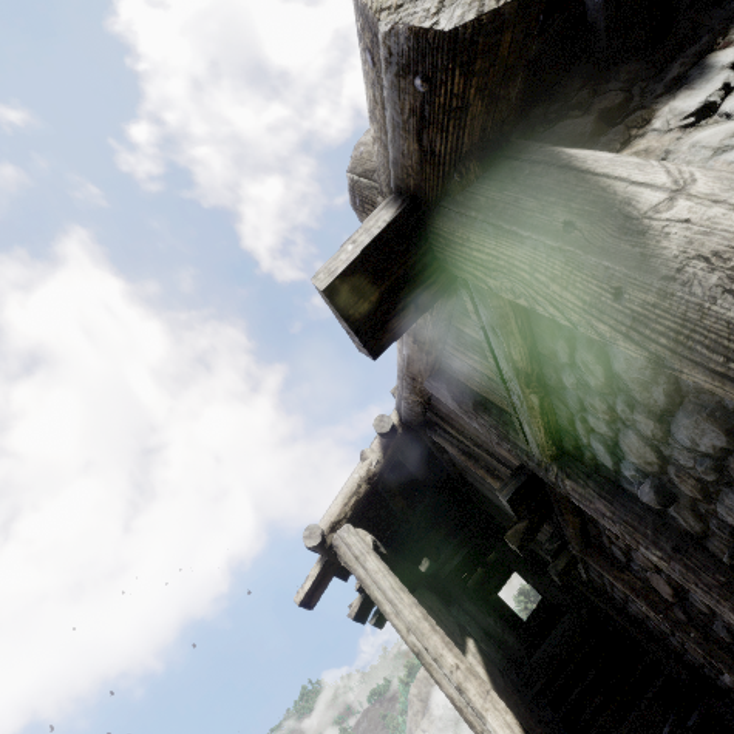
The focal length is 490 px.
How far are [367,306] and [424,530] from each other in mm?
8191

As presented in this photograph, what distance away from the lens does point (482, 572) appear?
39.9ft

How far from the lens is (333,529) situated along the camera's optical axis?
701cm

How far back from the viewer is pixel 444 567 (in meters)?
10.4

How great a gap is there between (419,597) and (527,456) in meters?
5.42

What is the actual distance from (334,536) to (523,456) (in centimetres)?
391

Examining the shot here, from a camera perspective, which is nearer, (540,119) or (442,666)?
(540,119)

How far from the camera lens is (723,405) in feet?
5.48

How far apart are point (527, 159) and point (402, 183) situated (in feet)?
1.49

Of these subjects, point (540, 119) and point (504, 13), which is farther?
point (540, 119)

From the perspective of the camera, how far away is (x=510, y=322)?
7.59 ft

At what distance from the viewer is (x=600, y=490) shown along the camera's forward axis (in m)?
3.27

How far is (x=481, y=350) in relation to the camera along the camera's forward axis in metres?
3.22

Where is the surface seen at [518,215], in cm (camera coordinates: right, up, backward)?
(49, 49, -159)

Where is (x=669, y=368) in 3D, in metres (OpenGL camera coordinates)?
(0.87, -0.01, -1.41)

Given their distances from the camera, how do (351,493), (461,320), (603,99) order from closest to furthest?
1. (603,99)
2. (461,320)
3. (351,493)

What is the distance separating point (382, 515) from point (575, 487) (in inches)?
215

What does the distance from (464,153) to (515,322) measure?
91cm

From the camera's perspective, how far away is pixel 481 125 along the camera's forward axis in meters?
1.55

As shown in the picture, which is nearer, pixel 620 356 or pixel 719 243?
pixel 719 243

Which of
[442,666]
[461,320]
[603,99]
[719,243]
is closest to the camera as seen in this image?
[719,243]

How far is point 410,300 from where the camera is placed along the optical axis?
6.86 feet

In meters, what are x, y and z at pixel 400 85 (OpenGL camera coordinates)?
(0.10, 0.81, -1.41)
